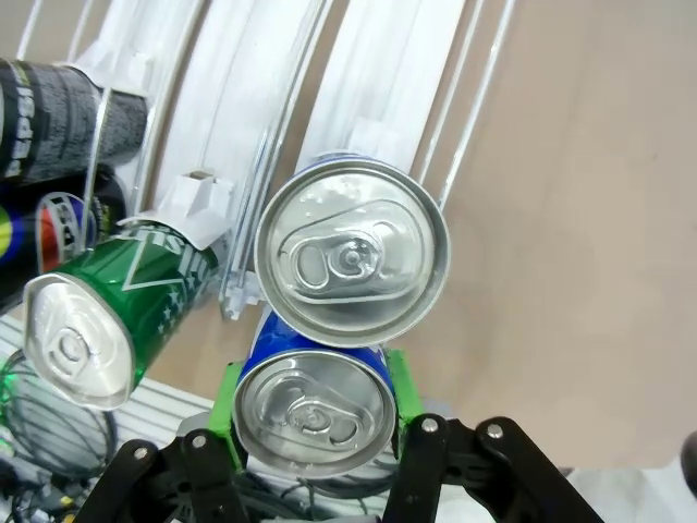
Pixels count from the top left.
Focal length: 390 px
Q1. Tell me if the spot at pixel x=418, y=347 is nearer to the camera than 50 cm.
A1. yes

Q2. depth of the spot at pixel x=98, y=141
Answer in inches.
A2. Roughly 6.1 in.

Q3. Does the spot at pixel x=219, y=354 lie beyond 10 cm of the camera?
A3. yes

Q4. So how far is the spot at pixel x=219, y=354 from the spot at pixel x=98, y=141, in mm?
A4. I get 170 mm.

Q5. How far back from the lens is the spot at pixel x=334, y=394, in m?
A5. It's 0.113 m away.

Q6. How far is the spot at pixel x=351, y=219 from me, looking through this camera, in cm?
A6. 10.2 cm or so.

